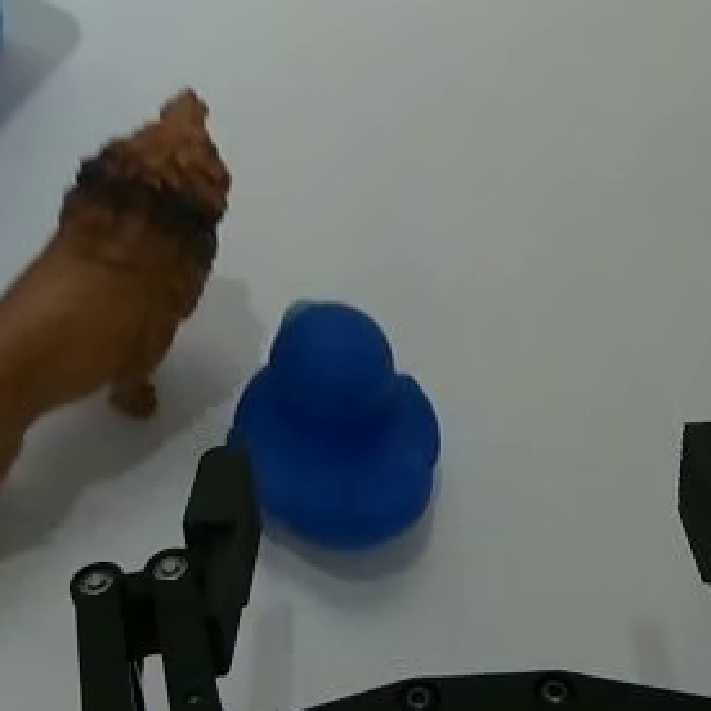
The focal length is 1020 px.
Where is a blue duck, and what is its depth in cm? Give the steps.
Position in the image: (336, 426)
Endpoints: (291, 534), (388, 340)
Size in pixels = √((388 − 291)² + (534 − 340)²) = 217 px
True size ≈ 4.8 cm
Depth = focal length × true size ÷ size in pixels = 1020 × 4.8 ÷ 217 = 22.6 cm
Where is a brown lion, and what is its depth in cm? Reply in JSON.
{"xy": [78, 333], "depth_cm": 20.3}
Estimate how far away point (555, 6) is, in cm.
38.2
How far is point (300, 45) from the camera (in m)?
0.34
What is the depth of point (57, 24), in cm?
32.2
